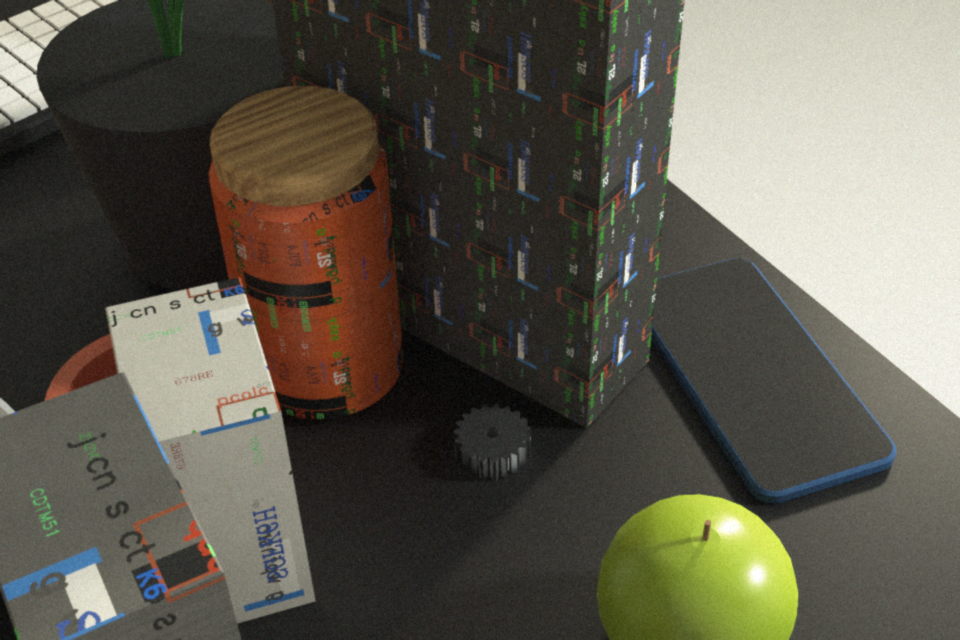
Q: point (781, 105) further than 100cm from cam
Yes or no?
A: Yes
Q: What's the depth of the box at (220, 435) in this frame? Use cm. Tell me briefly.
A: Roughly 49.5cm.
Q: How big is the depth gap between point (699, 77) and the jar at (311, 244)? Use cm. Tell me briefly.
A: Point (699, 77) is 169.2cm farther back.
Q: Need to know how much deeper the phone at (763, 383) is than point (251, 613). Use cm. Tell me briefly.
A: Around 8.9cm, I think.
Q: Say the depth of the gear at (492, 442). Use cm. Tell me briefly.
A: It's 63.0cm away.
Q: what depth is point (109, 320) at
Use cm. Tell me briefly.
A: The depth is 53.3cm.
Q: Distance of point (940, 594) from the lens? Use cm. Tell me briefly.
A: Depth: 58.0cm.
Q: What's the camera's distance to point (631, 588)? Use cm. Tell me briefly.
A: Somewhere near 51.3cm.
